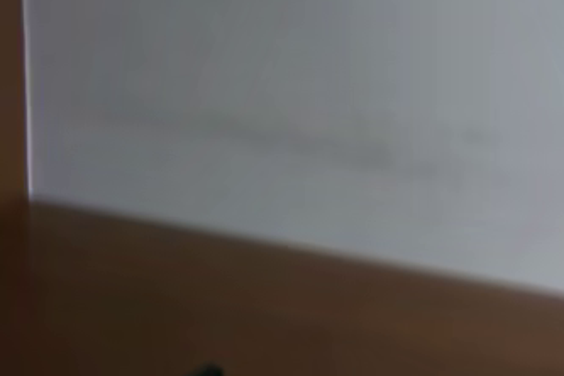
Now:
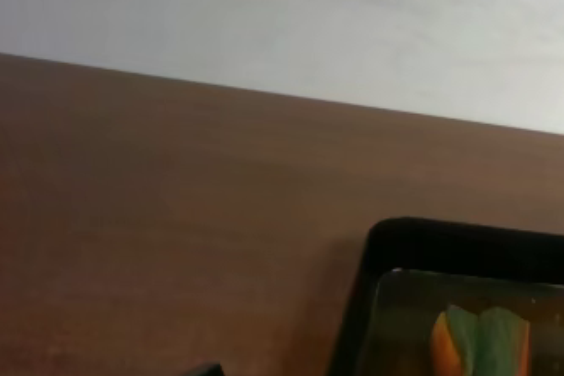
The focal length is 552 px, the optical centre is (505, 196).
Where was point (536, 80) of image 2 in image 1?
[559, 246]
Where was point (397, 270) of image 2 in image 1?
out of view
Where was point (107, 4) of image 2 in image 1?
[183, 170]
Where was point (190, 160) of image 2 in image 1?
[237, 318]
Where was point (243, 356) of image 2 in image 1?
out of view
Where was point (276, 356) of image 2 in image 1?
out of view
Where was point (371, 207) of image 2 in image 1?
[400, 372]
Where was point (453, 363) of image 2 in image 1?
out of view
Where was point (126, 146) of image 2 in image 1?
[182, 303]
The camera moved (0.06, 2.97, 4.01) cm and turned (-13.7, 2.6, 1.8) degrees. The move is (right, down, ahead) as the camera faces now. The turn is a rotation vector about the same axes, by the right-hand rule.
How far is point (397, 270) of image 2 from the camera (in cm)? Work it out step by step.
In image 1: out of view, so can't triangulate
Estimated depth: about 37.3 cm
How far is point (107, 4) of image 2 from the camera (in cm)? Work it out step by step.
In image 1: (183, 170)
Lens distortion: too large to triangulate
Estimated depth: about 55.0 cm
